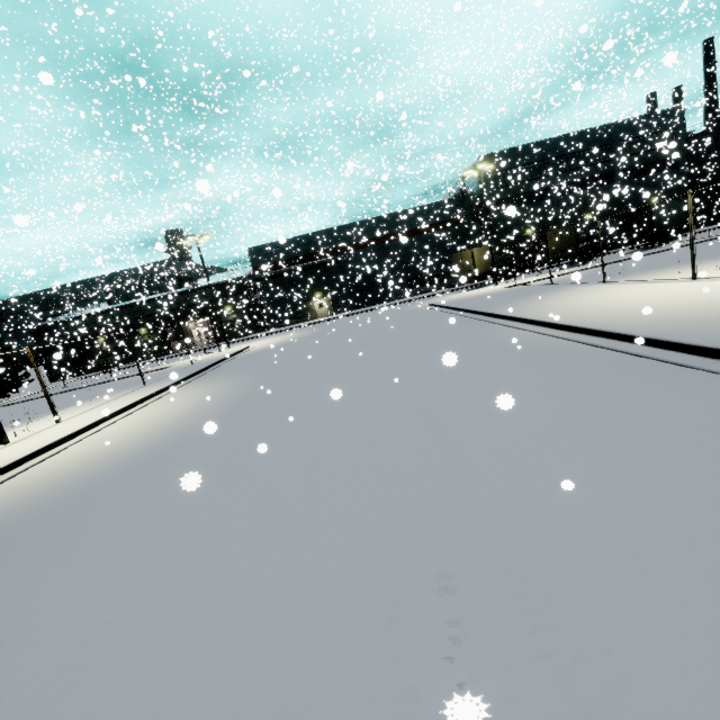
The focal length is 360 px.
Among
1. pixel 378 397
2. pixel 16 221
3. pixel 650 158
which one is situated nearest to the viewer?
pixel 16 221

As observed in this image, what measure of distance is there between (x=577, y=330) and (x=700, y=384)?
14.6 ft

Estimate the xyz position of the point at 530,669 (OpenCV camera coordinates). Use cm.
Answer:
(104, 189, 220)

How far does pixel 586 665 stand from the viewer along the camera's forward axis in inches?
84.7

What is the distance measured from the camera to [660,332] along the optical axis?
7.23 metres

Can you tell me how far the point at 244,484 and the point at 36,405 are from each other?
2721cm

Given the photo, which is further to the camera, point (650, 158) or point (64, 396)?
point (650, 158)

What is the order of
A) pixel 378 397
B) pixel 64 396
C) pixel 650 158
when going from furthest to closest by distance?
pixel 650 158, pixel 64 396, pixel 378 397

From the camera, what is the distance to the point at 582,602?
2.54 meters

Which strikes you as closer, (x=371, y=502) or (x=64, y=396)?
(x=371, y=502)

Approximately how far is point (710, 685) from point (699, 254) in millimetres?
26123

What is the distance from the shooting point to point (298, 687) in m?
2.42

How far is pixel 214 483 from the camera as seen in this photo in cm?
591

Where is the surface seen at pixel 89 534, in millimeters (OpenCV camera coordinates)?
(-3890, 2515, 5176)

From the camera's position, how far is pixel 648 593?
8.19 feet

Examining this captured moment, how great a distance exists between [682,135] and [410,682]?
65000 mm

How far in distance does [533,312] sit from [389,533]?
12012mm

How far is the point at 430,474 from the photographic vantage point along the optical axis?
4.65m

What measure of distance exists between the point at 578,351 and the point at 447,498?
6.12 m

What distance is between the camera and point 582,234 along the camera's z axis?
34.1 meters

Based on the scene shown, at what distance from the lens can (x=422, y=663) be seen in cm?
238

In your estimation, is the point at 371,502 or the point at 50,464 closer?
the point at 371,502

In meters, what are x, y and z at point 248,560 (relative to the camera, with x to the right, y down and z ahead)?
(-1.18, 2.11, 3.79)
